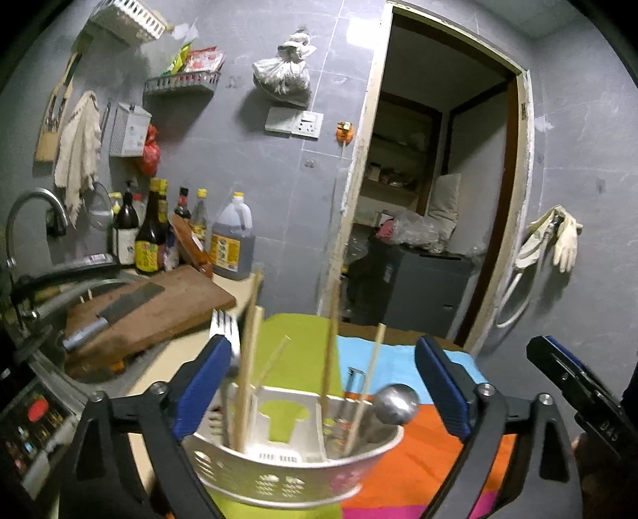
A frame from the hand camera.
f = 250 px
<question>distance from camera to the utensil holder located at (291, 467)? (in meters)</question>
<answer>~0.121 m</answer>
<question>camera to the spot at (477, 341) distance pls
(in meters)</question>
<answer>~0.898 m</answer>
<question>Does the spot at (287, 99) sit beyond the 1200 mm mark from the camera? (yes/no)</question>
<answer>no</answer>
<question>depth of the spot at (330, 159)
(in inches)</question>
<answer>~27.4 in</answer>
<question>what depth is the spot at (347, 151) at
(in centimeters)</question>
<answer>~69.1 cm</answer>
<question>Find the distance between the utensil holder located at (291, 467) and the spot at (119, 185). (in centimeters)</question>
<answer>~86.5 cm</answer>
